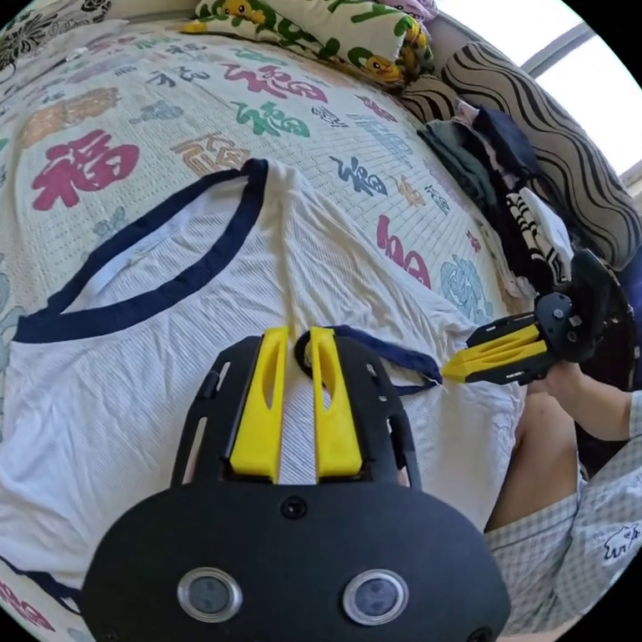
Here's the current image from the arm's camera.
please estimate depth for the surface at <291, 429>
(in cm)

Its depth is about 16.3 centimeters.

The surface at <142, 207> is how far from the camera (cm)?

It's roughly 15.7 centimeters from the lens.

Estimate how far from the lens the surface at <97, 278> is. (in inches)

About 4.7 inches from the camera.

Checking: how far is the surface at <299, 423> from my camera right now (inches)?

Maybe 6.6 inches.

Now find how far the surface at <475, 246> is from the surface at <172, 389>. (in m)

0.557 meters

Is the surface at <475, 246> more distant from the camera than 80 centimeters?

Nope.

